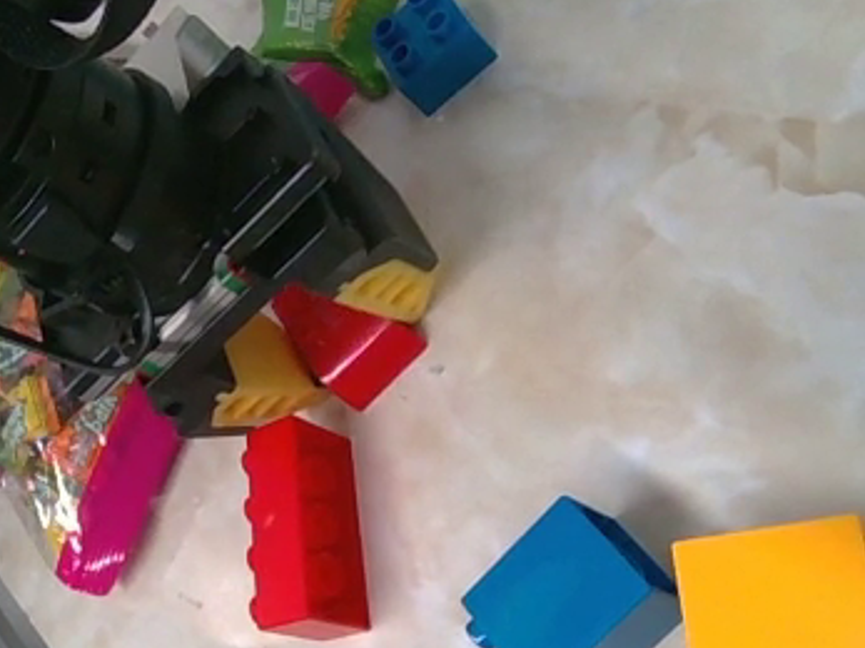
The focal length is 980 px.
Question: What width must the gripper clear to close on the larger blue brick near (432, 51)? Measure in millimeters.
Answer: 31 millimeters

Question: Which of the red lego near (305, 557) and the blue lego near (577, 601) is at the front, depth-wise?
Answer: the blue lego

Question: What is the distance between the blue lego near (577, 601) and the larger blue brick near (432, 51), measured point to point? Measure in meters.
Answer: 0.193 meters

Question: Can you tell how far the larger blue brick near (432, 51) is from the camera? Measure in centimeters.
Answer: 33.0 centimeters

